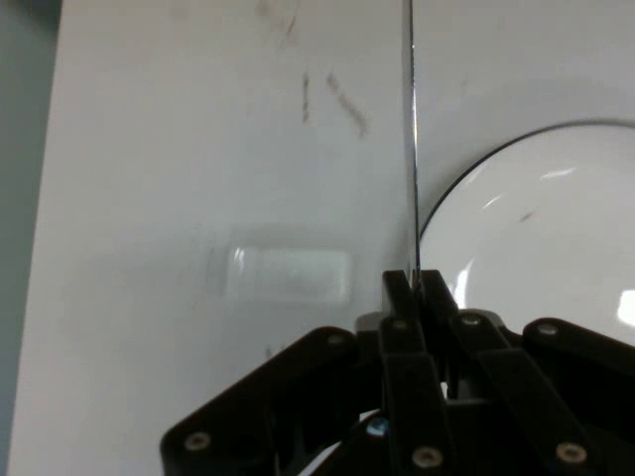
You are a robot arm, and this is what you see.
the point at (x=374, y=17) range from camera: 37 centimeters
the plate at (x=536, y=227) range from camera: 33 centimeters
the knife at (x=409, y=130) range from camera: 36 centimeters
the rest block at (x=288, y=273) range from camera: 36 centimeters
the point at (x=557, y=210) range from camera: 33 centimeters
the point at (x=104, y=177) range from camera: 40 centimeters
